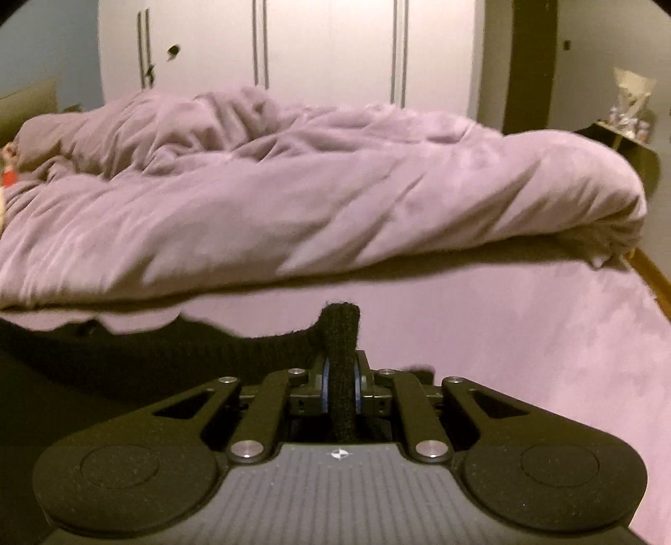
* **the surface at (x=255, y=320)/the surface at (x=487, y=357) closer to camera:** the surface at (x=487, y=357)
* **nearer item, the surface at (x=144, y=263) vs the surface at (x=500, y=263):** the surface at (x=144, y=263)
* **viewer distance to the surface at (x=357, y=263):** 36.6 centimeters
